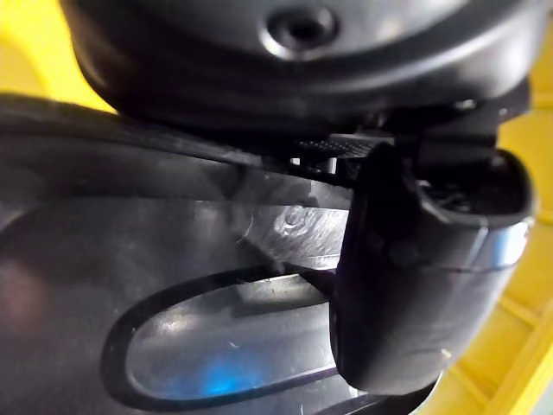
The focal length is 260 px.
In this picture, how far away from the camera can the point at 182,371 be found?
4.13 inches

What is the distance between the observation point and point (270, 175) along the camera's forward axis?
85 millimetres

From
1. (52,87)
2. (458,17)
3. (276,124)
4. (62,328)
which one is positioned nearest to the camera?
(458,17)

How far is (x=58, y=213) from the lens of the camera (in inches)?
2.93

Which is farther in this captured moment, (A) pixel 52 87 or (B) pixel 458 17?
(A) pixel 52 87

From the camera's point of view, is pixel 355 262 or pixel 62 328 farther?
pixel 62 328

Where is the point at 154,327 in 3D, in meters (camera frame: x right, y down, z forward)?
(-0.049, 0.038, 0.095)

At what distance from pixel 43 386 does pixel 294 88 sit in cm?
12.1

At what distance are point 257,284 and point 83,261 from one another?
0.196 feet

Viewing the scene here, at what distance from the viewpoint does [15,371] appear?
0.262 ft

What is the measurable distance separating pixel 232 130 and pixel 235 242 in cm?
4.4

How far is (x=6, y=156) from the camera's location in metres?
0.061

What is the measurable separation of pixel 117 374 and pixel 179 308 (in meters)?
0.033

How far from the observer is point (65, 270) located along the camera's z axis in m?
0.080

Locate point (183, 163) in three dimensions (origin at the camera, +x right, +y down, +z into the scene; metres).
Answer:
(-0.030, -0.017, 0.075)

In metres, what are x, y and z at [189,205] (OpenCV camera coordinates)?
(-0.033, -0.006, 0.086)

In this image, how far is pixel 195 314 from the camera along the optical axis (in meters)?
0.099

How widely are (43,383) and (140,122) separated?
93 millimetres

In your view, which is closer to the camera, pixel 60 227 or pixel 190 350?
pixel 60 227

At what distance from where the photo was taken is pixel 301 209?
9.6 cm

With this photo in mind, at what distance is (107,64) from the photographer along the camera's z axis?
4.9cm

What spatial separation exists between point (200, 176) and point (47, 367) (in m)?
0.081

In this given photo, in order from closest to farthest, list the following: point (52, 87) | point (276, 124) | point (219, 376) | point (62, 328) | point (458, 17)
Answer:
1. point (458, 17)
2. point (276, 124)
3. point (62, 328)
4. point (219, 376)
5. point (52, 87)
